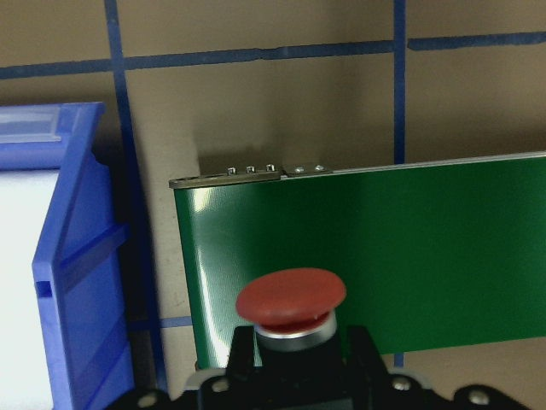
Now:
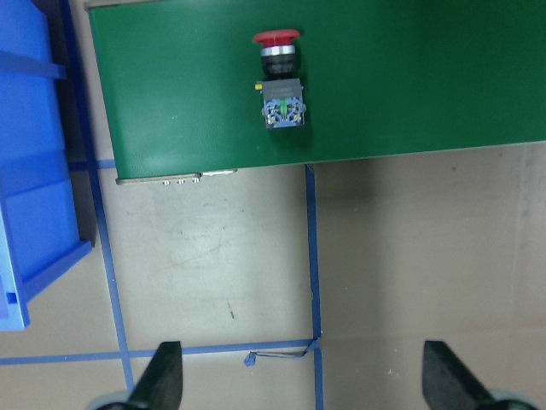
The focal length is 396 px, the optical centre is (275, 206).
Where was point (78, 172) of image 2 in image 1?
[137, 332]
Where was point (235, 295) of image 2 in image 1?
out of view
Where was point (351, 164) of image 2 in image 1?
hidden
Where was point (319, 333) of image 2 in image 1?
out of view
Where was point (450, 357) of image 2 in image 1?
on the gripper
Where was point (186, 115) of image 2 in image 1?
hidden
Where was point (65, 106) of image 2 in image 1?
[125, 262]
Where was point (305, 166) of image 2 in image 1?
hidden
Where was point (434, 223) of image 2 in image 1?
[534, 376]
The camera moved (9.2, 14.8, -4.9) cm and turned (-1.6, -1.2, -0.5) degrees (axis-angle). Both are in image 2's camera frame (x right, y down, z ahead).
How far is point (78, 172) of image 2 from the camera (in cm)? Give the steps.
Match in image 1: (137, 332)
Lens distortion: small
Corrected for the turn = (137, 332) rotated by (1.6, 1.2, 0.5) degrees = (146, 318)
Parallax in y = 318 - 172 = 146 px
Pixels from centre = 318 - 206 = 112 px
Depth = (focal length × move down - pixels from centre × move ahead) / parallax = (396 × 14.8 - 112 × (-4.9)) / 146 = (5860.8 - (-548.8)) / 146 = 6409.6 / 146 = 43.9 cm
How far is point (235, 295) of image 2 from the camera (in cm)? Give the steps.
Match in image 1: out of view, so can't triangulate
Estimated depth ≈ 47.6 cm
